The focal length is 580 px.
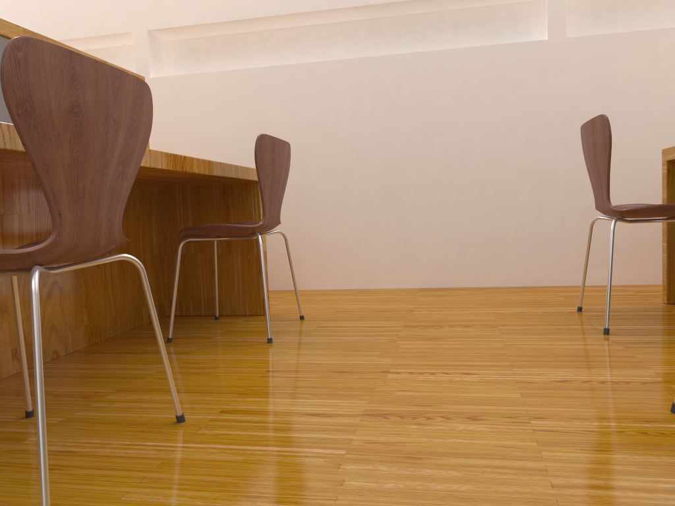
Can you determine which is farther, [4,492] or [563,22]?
[563,22]

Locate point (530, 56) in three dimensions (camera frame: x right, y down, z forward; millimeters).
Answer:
(944, -963, 2862)

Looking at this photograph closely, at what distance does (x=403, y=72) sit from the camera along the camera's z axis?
2.99 m

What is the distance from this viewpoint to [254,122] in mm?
3167

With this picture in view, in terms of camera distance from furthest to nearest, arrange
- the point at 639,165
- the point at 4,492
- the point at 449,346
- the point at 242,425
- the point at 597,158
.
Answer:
the point at 639,165, the point at 597,158, the point at 449,346, the point at 242,425, the point at 4,492

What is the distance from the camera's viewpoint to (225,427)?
1.17m

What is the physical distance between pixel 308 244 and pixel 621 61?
1.78 meters

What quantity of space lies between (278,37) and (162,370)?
2.31 m

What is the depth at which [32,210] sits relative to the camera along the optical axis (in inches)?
68.6

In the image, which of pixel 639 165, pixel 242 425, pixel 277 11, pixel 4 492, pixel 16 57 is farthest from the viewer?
pixel 277 11

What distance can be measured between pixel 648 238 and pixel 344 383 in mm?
2065

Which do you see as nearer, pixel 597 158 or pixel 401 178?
pixel 597 158

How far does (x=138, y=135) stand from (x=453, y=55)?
221 centimetres

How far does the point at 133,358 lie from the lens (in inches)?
70.5

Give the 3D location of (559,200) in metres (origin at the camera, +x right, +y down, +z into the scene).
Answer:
(1.10, -0.26, 2.89)

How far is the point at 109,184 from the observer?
1.02 metres

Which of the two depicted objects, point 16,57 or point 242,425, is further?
point 242,425

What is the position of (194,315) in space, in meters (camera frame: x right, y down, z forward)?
(-0.61, 0.27, 2.49)

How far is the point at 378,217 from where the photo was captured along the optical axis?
121 inches

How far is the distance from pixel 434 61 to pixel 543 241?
3.47 ft

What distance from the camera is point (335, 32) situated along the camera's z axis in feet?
10.7

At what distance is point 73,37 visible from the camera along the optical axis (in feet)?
11.0

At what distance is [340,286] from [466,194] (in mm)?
817
